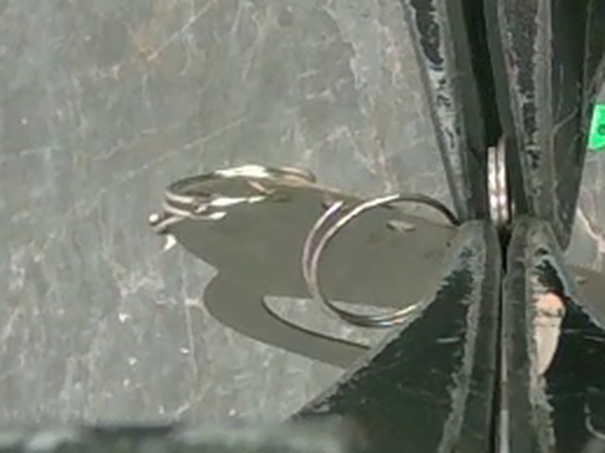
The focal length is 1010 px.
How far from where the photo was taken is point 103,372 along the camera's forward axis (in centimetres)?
56.2

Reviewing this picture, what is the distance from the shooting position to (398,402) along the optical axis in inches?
3.43

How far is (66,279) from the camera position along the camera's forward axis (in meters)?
0.599

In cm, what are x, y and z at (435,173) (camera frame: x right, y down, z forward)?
(6.6, -2.6, 49.0)

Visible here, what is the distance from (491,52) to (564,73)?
0.047 ft

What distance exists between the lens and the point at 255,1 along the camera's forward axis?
59.5 cm

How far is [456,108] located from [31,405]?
0.476 metres

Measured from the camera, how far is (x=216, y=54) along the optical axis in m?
0.597

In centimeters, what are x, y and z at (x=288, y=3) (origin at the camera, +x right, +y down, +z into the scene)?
(-0.6, -12.7, 58.0)

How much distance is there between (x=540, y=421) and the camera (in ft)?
0.264

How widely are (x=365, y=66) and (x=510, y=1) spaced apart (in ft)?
1.322

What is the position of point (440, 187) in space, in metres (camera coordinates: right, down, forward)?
(0.067, -0.019, 0.487)

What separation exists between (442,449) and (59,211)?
1.851 ft

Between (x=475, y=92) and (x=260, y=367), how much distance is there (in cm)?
37.8

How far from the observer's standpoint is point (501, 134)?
0.146 m

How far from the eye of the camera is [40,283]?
60.7 centimetres

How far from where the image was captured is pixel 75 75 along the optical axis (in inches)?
25.70
